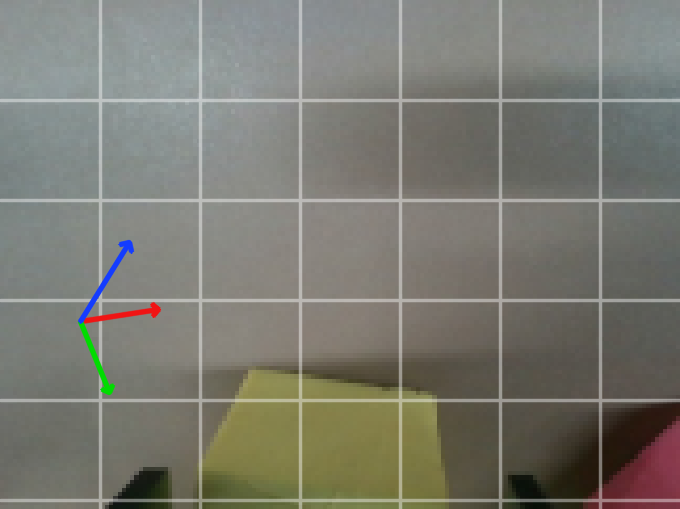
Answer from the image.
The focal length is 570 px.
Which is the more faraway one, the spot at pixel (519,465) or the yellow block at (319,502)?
The spot at pixel (519,465).
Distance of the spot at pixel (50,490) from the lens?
Roughly 21.3 cm.
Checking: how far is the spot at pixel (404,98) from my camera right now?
Roughly 17.1 cm.
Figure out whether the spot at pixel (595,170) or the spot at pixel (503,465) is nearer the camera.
The spot at pixel (595,170).
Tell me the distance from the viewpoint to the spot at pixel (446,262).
Roughly 18.2 cm.
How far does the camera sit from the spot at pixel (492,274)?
Roughly 18.2 cm.
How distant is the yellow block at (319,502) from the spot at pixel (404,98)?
Roughly 11.5 cm.
